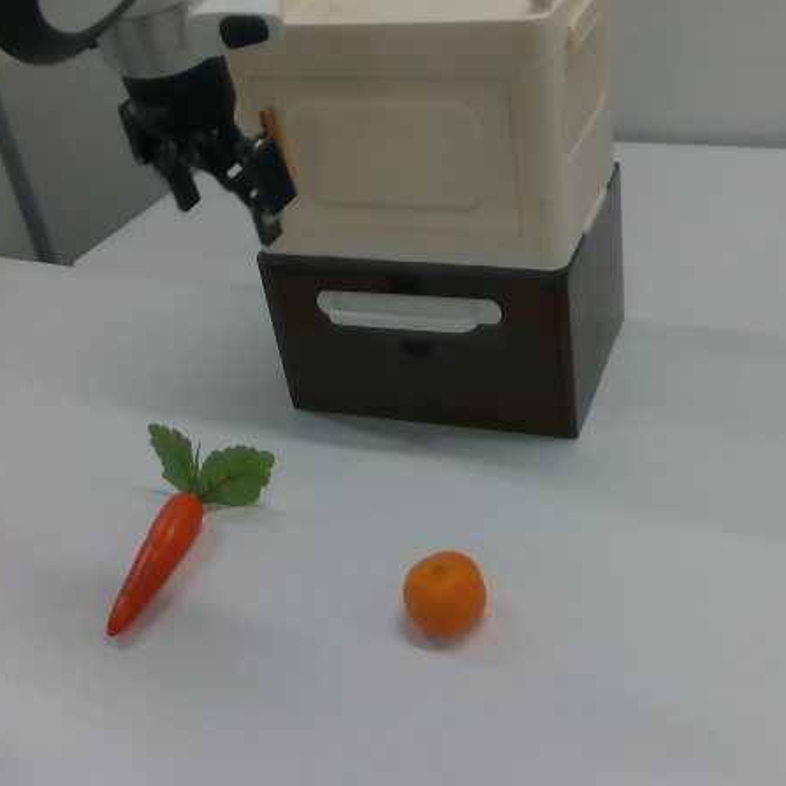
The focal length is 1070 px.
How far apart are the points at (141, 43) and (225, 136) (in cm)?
10.1
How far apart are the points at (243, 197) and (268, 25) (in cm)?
14.3
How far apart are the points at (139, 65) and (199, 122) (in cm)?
6.2
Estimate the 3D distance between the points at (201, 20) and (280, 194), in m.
0.15
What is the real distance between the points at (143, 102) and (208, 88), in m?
0.05
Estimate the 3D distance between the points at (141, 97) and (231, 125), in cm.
6.8
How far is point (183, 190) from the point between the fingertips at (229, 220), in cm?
4.7
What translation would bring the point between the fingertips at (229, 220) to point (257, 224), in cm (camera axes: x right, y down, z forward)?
3.1, 0.9, -4.5
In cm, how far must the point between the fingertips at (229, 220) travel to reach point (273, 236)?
5.8
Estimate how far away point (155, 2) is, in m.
0.70
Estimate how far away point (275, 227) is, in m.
0.85
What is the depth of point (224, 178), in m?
0.81
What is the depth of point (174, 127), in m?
0.77
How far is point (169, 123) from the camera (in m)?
0.77
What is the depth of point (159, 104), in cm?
76.0
